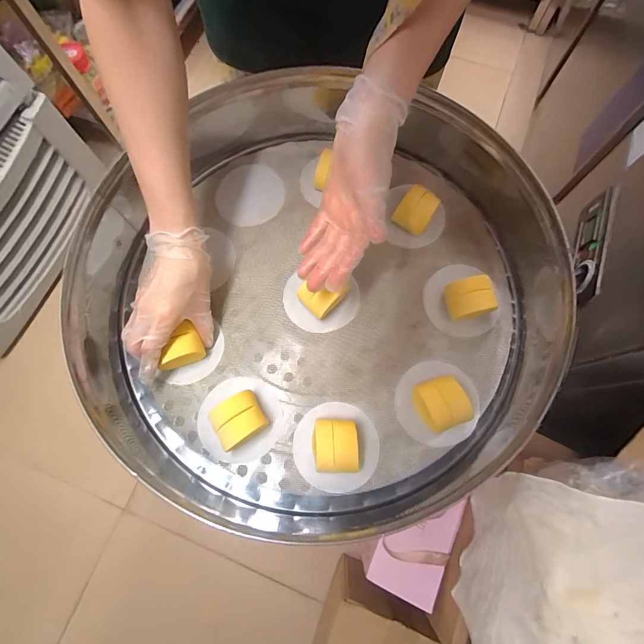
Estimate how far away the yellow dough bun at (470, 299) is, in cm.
43.6
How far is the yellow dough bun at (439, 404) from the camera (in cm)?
39.1
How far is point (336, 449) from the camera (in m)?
0.368
